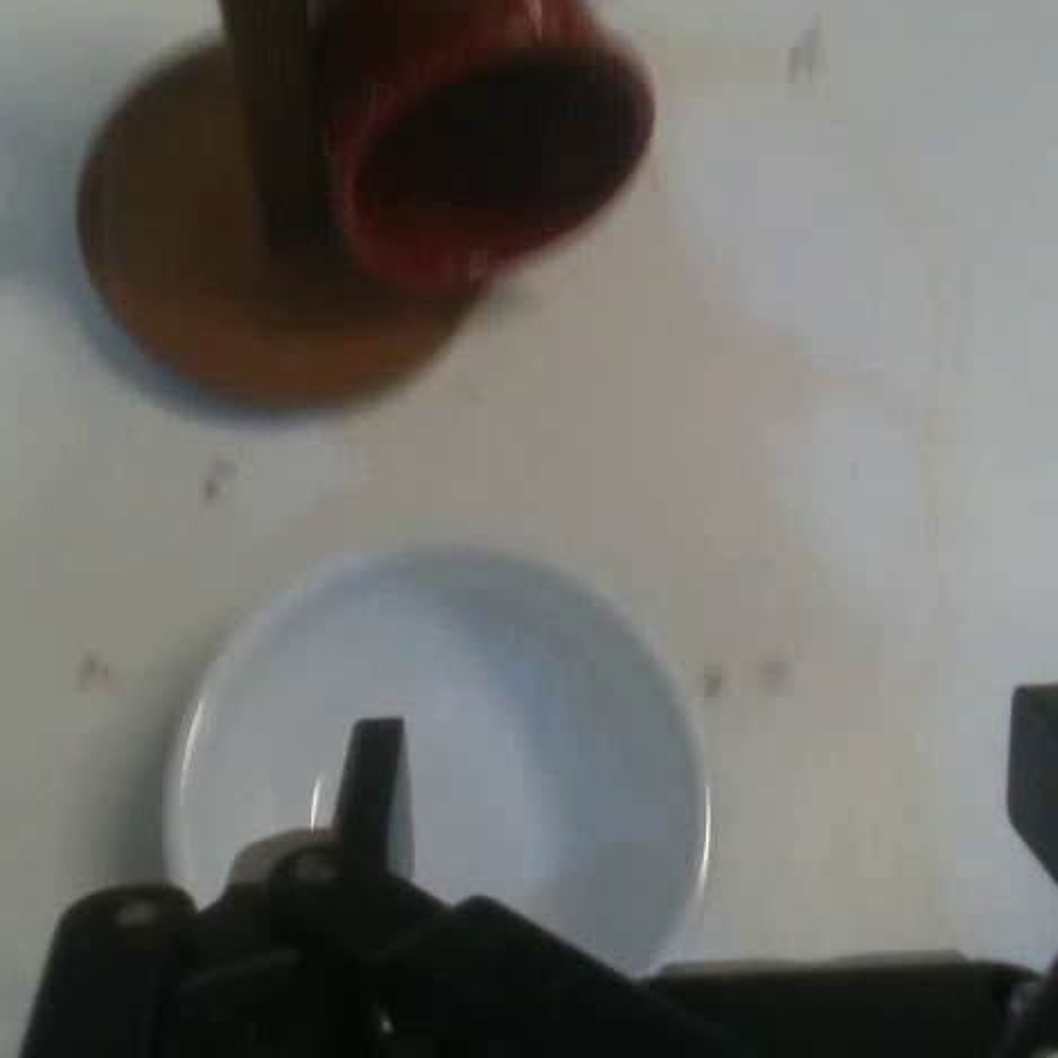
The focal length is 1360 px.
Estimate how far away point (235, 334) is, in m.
0.449
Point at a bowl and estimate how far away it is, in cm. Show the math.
Position in the image: (495, 700)
Edges: (189, 703), (708, 787)
Span in the image = √((708 − 189)² + (787 − 703)²) = 526 px
Real span ≈ 15.1 cm
Distance = focal length × real span / span in the image = 1360 × 15.1 / 526 = 39.0 cm
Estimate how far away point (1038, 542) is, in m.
0.455
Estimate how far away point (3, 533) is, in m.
0.446
